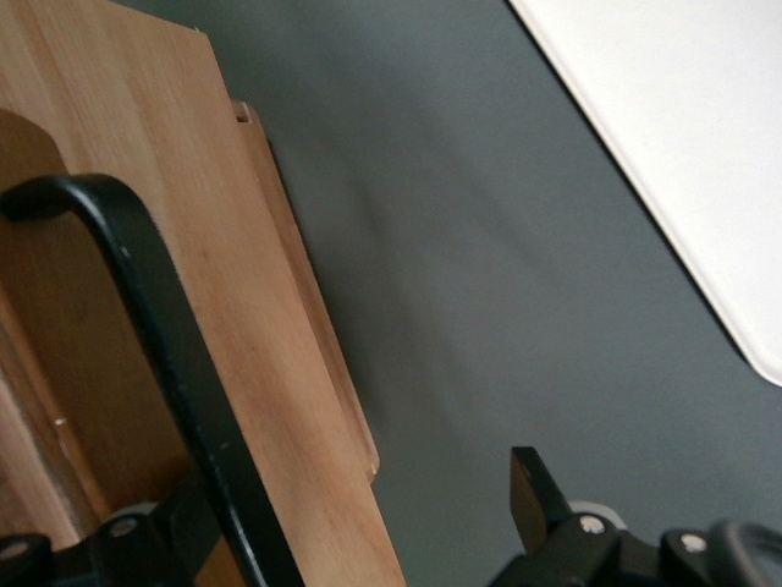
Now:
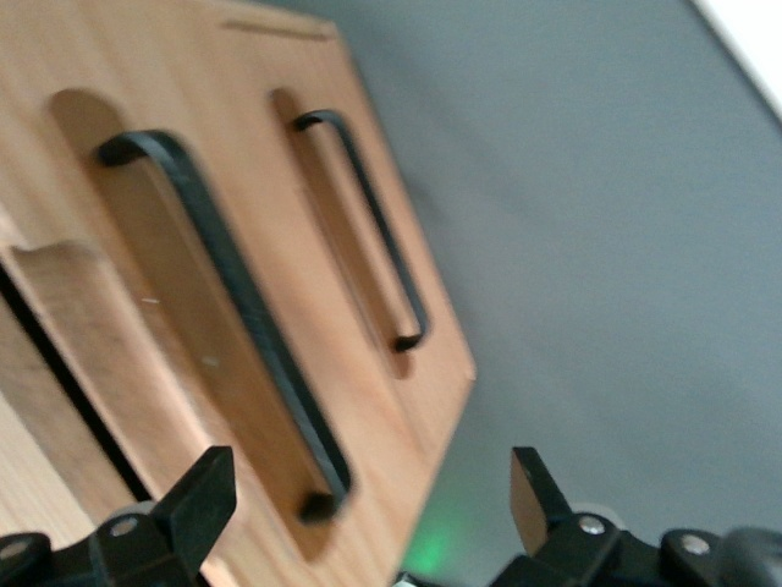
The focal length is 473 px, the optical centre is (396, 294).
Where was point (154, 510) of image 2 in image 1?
on the gripper
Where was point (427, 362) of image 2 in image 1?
hidden
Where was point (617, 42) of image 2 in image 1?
[522, 156]
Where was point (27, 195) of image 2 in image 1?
out of view
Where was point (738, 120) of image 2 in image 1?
[634, 243]
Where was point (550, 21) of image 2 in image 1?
[460, 128]
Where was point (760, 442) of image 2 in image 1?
hidden
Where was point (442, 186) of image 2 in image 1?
[353, 274]
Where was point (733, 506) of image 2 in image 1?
out of view
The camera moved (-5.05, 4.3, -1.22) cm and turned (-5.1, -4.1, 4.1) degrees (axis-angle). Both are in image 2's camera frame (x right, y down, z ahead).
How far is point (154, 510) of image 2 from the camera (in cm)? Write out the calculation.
Same point in image 1: it moves with the camera, so can't triangulate
Depth: about 10.8 cm
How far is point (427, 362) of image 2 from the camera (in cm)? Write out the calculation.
Same point in image 1: hidden, so can't triangulate
Depth: about 37.7 cm
